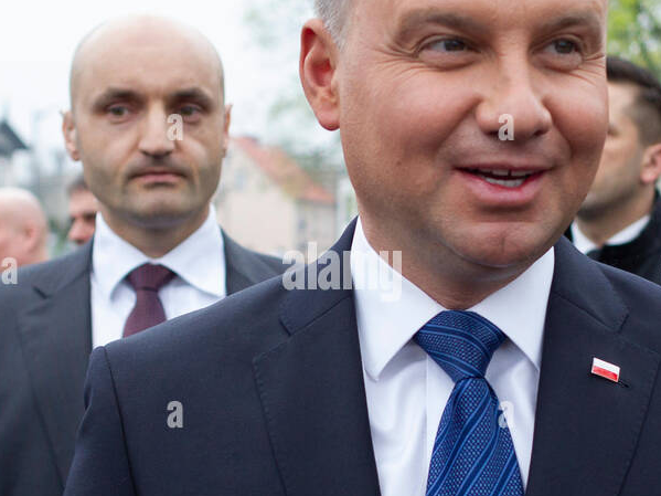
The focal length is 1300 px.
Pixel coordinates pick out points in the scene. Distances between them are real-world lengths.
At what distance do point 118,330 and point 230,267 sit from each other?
0.38 meters

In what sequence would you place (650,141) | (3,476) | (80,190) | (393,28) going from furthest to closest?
(80,190), (650,141), (3,476), (393,28)

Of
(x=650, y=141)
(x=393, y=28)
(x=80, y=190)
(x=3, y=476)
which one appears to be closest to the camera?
(x=393, y=28)

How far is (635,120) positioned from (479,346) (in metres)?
2.75

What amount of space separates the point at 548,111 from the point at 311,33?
0.44 meters

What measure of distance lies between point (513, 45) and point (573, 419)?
50 centimetres

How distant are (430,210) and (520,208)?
0.38 ft

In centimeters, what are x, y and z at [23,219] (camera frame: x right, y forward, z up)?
(-173, 738, 16)

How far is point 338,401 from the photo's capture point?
1.78m

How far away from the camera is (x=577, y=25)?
5.58 feet

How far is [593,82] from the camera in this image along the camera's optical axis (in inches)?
68.4

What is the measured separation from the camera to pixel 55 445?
2.85m

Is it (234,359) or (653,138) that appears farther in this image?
(653,138)

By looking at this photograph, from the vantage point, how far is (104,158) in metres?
3.27

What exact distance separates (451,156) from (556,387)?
0.35m

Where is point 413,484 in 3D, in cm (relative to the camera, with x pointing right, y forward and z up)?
(11, 177, -32)

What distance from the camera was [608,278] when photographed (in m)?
1.97

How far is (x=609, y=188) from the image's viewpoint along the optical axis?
14.0 ft

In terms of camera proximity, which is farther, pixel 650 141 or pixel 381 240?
pixel 650 141

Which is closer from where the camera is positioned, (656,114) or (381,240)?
(381,240)

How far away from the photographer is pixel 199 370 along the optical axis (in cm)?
183

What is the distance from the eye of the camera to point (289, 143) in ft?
97.1

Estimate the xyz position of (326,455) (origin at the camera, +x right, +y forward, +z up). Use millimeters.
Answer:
(-6, 1733, -278)
